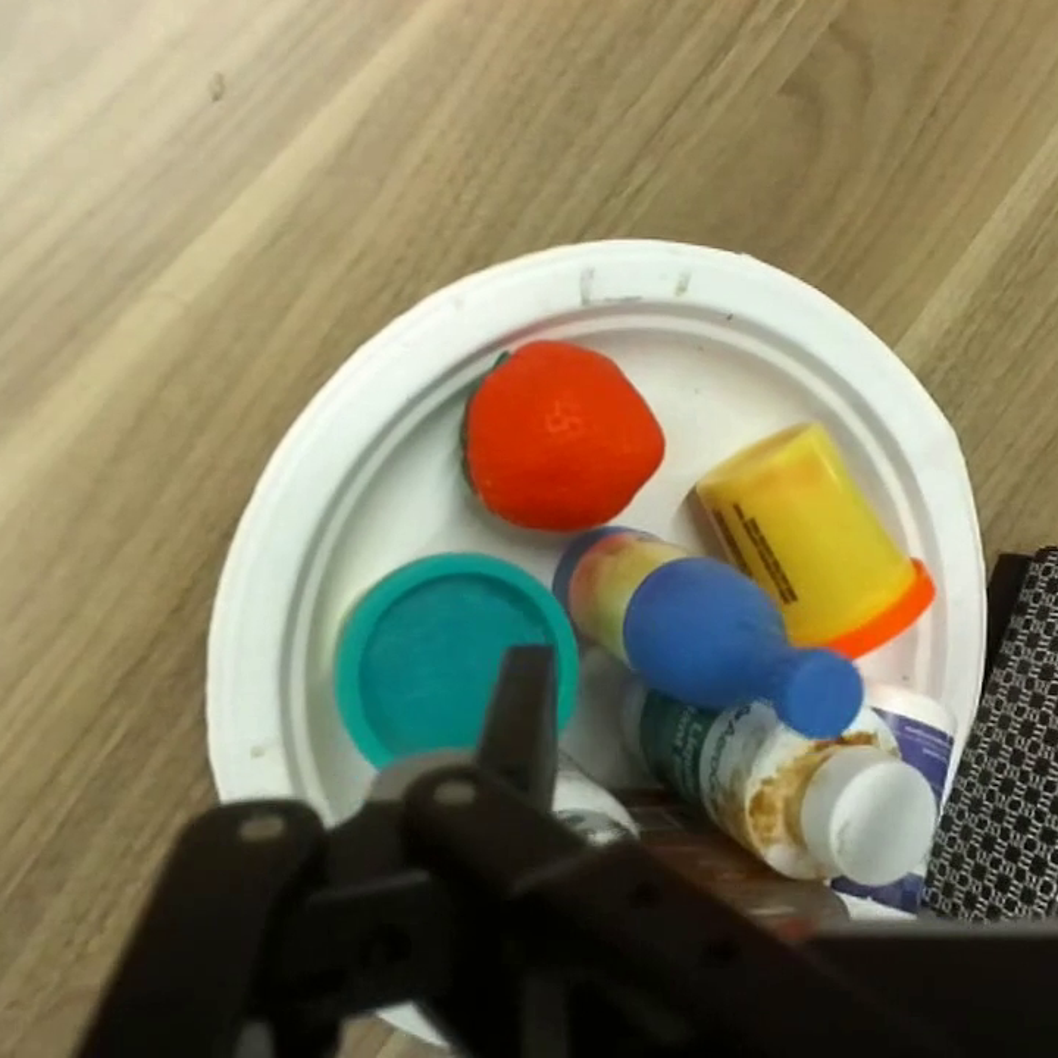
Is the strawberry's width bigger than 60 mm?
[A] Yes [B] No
B
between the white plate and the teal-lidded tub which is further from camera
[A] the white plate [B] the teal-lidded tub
A
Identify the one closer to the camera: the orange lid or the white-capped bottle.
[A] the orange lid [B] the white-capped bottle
B
